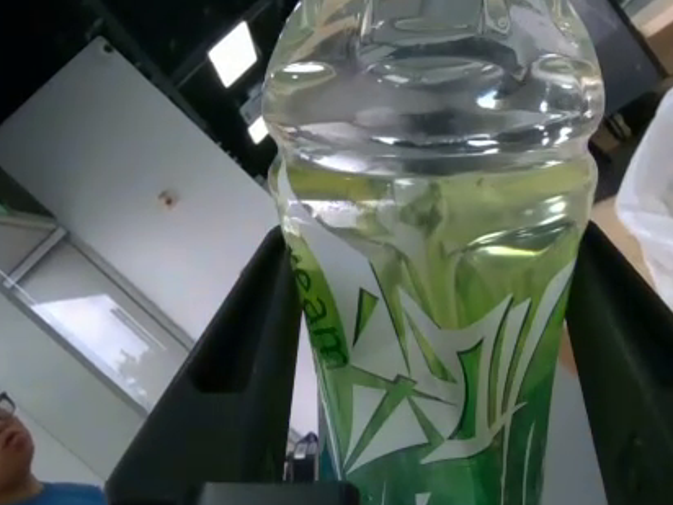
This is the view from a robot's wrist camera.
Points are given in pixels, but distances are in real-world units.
[request] How far is the point at (188,296) located from the point at (82,180)? Answer in a sentence.
[reply] The distance is about 3.2 feet.
[request] How far is the point at (667,239) located from the point at (77,208)? Answer in a sentence.
[reply] The distance is about 11.7 feet.
[request] How far is the point at (87,95) located from the point at (654,157)? Answer in a sentence.
[reply] The distance is about 11.6 feet.
[request] Camera distance of the point at (87,95)? Tell me briefly.
[reply] About 11.3 feet.
[request] the point at (151,177) further from lens than the point at (667,239)
[reply] yes
[request] Depth check: is the point at (654,157) in front of the point at (77,208) from the camera's point of view?
[reply] yes
[request] the depth at the point at (188,296)? Tell me briefly.
[reply] Estimated at 11.5 feet.
[request] Report the depth value at the point at (82,180). Answer in a sentence.
[reply] I'd estimate 11.4 feet.
